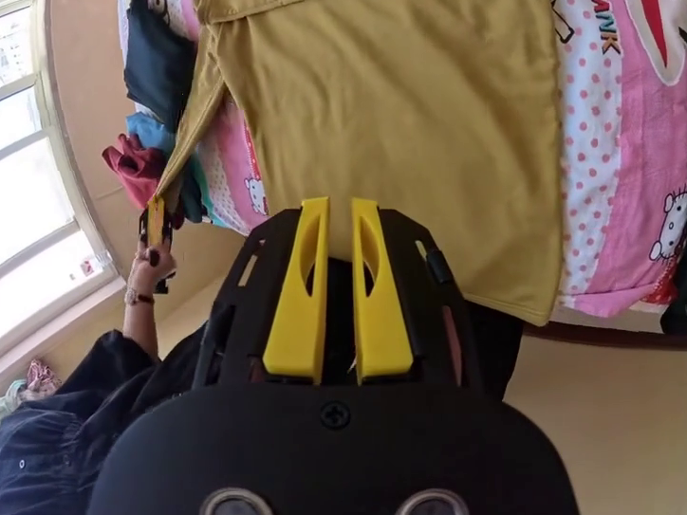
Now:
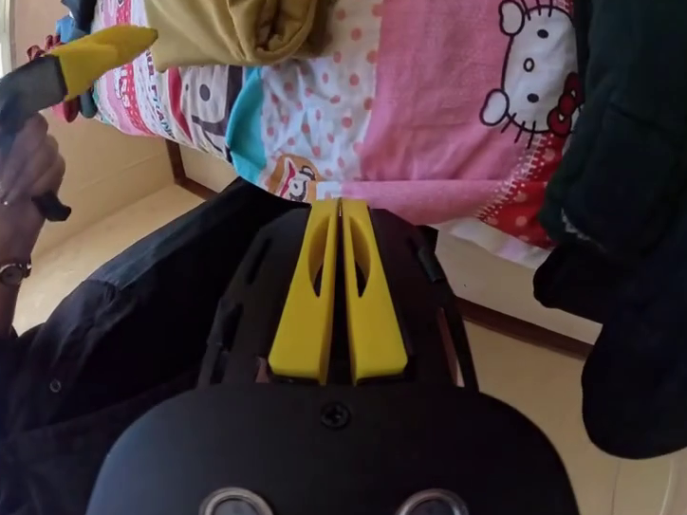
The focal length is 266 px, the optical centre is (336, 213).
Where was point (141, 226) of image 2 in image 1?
hidden
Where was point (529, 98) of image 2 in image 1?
[669, 242]
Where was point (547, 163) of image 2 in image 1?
[671, 267]
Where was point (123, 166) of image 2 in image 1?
[203, 247]
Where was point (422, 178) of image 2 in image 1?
[618, 290]
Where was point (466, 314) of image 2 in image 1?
[564, 336]
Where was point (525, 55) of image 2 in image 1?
[671, 221]
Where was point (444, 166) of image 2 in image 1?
[630, 283]
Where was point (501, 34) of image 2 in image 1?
[663, 212]
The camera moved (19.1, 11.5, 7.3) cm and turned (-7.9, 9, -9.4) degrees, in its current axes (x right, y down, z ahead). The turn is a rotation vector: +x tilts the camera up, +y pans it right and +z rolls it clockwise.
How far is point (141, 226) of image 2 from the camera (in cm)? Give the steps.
In image 1: hidden, so can't triangulate
Depth by eye ≈ 112.5 cm
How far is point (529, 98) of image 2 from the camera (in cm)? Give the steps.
In image 1: (669, 242)
Lens distortion: too large to triangulate
Depth by eye ≈ 10.7 cm
